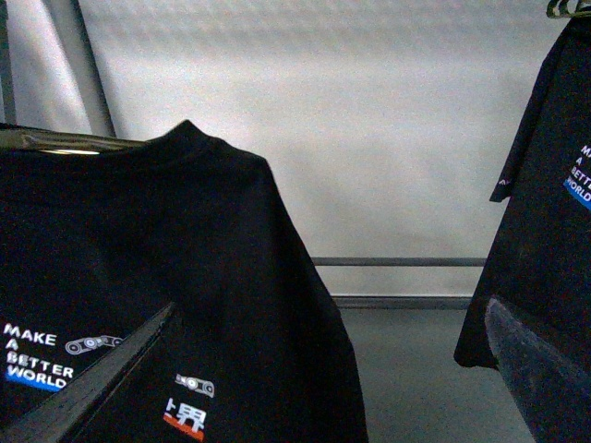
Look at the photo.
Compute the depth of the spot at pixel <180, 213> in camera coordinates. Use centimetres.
24.0
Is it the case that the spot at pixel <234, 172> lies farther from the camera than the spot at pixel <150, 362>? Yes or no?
Yes.
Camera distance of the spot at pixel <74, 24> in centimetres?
112.3
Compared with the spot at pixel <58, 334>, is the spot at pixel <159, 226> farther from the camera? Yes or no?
No.
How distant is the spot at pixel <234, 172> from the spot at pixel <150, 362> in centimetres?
16.7
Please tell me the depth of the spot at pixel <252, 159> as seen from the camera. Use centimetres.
23.5
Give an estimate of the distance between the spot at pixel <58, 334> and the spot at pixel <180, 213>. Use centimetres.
14.7
